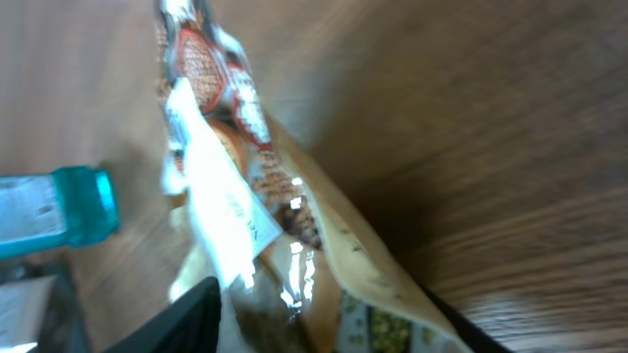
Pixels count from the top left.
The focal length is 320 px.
### Turning the image 90 degrees counterclockwise, in which half would the white label @ (31, 212) land, top or bottom?
Bottom

### Of the two upright gridlines in a rule-of-thirds overlay, which one, left or right, is more distant from the white label @ (31, 212)?
Right

